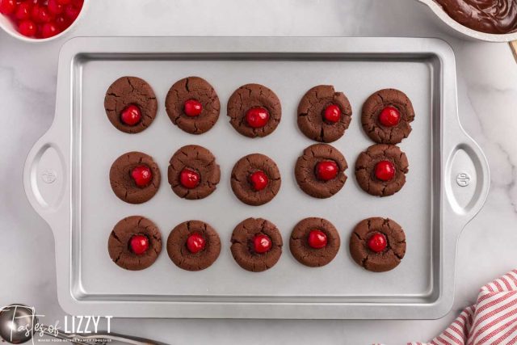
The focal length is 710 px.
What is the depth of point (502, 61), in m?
0.704
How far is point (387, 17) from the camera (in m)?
0.698
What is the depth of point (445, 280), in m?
0.659
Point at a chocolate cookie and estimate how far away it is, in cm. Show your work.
Pixel: (324, 114)
Edge pixels: (322, 141), (325, 85)
Apparent size = √((325 − 322)² + (141 − 85)²) = 56 px
Actual size ≈ 5.3 cm
Distance = focal length × actual size / apparent size = 710 × 5.3 / 56 = 67.2 cm
